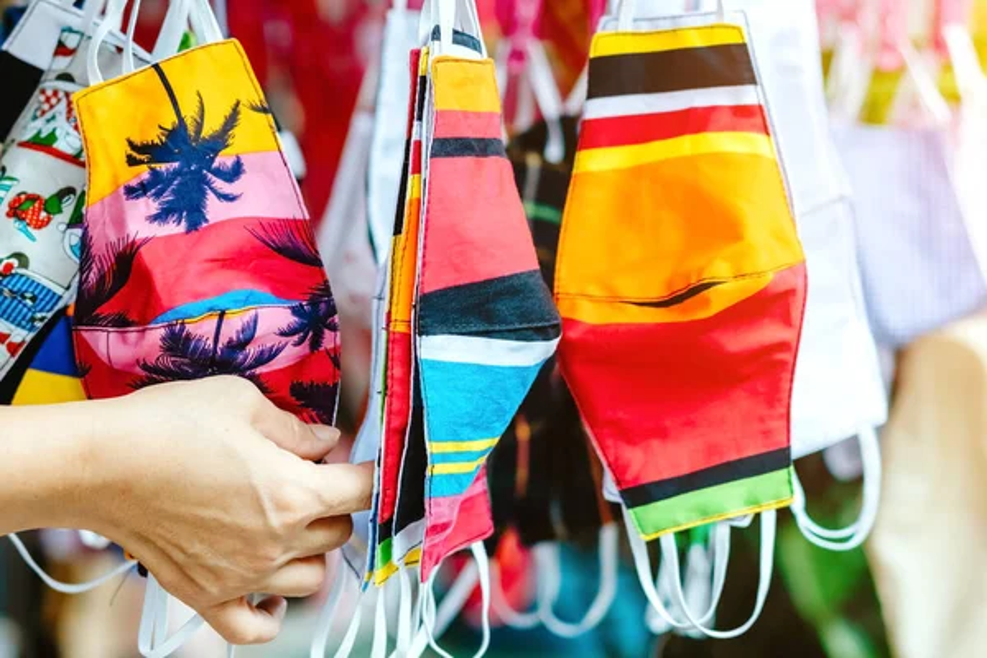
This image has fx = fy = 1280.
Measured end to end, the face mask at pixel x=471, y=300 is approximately 21.1 cm.
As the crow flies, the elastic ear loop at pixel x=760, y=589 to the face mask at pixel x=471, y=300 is 20.6 cm.
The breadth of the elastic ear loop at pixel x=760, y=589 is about 5.0 cm.
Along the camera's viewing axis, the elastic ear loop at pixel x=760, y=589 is 59.5 cm out.
